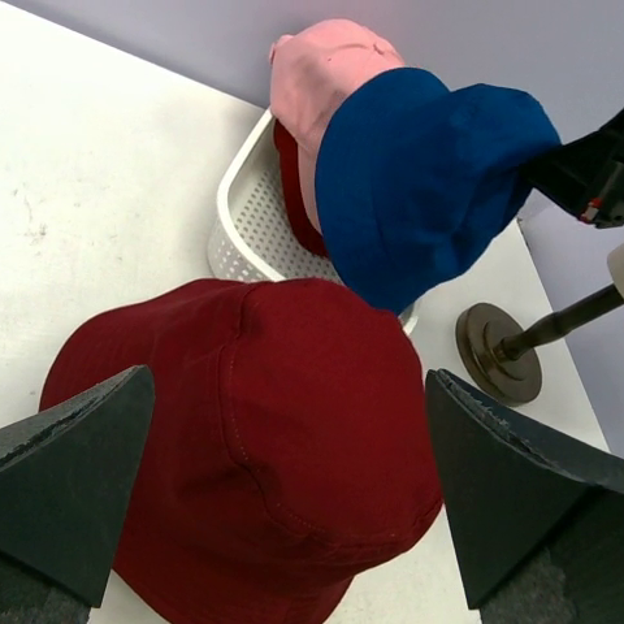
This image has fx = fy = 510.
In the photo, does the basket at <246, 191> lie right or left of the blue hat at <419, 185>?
left
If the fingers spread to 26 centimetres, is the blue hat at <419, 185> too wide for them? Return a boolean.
false
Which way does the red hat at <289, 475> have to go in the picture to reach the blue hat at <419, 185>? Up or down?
up
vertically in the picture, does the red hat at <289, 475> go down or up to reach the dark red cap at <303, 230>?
up
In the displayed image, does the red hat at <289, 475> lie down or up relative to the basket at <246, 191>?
down
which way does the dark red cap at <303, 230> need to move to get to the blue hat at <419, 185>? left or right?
right
